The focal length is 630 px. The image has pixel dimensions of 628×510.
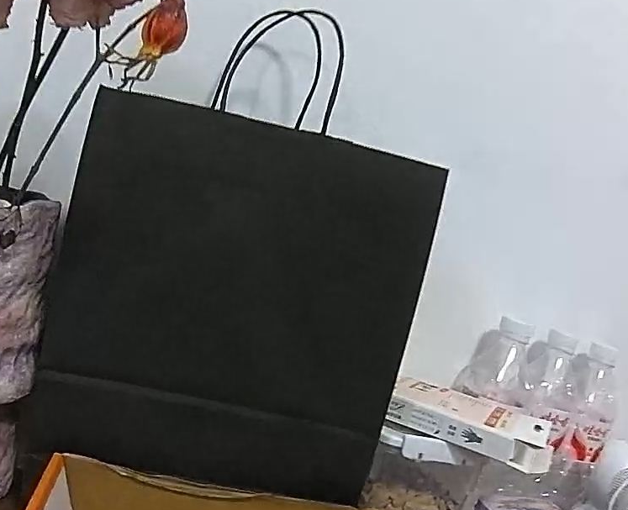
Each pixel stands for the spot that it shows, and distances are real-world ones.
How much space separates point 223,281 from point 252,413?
96 mm

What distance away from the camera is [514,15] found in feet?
1.866

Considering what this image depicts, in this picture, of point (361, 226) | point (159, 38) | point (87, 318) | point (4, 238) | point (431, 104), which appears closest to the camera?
point (159, 38)

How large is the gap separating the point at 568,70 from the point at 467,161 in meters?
0.161

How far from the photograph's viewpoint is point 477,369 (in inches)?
23.18

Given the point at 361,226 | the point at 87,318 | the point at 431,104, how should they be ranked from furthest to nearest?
the point at 431,104 > the point at 361,226 > the point at 87,318

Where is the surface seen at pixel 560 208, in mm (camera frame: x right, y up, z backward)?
(250, 54, -602)

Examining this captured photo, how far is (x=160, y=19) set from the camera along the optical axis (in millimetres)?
288

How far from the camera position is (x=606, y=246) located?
0.621 metres

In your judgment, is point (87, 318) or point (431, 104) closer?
point (87, 318)

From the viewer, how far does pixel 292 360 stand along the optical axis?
0.432 metres

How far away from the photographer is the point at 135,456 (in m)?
0.412

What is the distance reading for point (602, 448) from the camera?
59.5 cm

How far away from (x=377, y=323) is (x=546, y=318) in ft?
0.854

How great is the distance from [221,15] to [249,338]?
0.276m

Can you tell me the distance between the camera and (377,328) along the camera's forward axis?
43.9 cm

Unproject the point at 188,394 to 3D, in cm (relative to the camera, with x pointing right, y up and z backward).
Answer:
(-8.6, -9.6, -42.0)

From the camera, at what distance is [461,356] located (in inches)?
23.35

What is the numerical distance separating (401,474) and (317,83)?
0.332 metres

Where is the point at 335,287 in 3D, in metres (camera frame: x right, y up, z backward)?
(0.015, -0.022, -0.433)

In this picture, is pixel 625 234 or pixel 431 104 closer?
pixel 431 104

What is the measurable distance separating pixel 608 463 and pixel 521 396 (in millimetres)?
140

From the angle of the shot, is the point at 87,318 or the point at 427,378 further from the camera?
the point at 427,378
